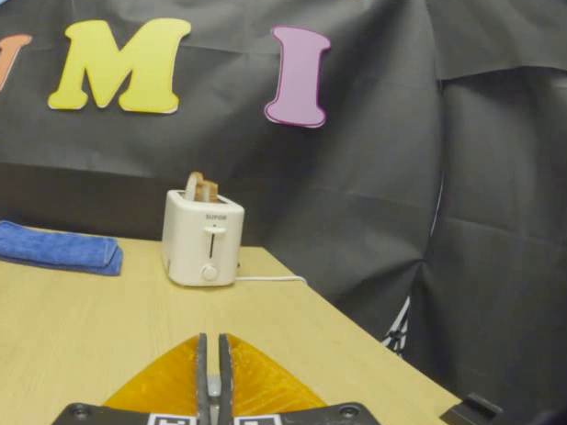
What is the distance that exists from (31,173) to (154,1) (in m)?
0.64

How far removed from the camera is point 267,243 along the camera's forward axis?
0.82 metres

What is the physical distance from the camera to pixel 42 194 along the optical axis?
0.60 meters

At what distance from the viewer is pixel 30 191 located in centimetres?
58.8

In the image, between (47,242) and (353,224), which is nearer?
(47,242)

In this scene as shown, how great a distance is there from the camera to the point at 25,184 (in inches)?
22.74

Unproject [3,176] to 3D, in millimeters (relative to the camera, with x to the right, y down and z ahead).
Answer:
(-732, -127, 548)

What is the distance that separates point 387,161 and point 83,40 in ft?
2.89

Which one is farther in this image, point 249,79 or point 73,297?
point 249,79

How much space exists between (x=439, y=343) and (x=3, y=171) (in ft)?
4.21

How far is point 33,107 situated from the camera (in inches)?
21.65

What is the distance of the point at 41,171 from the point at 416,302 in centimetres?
109.4

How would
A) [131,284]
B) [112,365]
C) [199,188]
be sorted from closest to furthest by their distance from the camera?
[112,365]
[131,284]
[199,188]

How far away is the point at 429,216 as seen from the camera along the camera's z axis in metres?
0.78

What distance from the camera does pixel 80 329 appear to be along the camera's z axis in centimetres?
28.8

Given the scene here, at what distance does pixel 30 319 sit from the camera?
0.26 metres

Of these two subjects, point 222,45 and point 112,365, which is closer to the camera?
point 112,365

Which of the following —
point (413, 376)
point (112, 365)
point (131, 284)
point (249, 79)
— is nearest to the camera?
point (112, 365)

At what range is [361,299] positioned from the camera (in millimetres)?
810

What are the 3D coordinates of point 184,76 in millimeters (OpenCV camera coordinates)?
(-220, -382, 646)

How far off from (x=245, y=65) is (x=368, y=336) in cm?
69.9

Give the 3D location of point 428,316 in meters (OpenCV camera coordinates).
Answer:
(0.415, 0.302, 0.718)

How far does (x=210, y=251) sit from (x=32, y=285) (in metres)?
0.32
